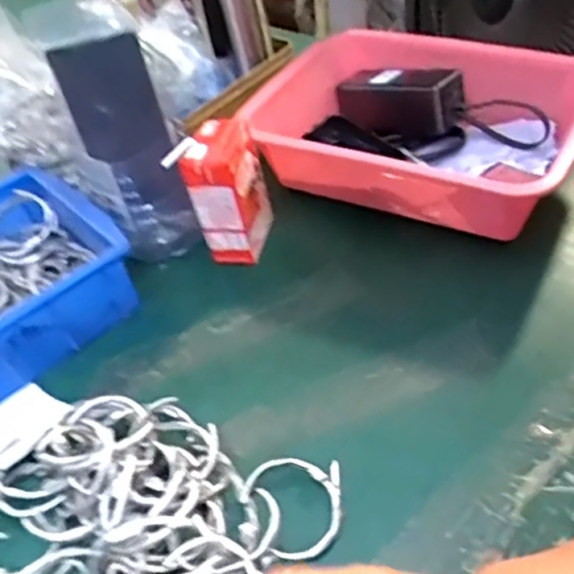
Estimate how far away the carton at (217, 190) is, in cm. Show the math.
Edge pixels: (186, 137), (255, 264)
Actual span ≈ 12.4 cm
Span in pixels = sqrt((255 - 186)^2 + (264 - 137)^2) = 145 px
Focal length ≈ 630 px
Distance = focal length * actual span / span in pixels = 630 * 12.4 / 145 = 53.9 cm
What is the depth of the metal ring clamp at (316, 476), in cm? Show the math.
Edge pixels: (293, 457), (293, 560)
Actual span ≈ 6.4 cm
Span in pixels = 560 - 457 = 103 px
Distance = focal length * actual span / span in pixels = 630 * 6.4 / 103 = 39.1 cm
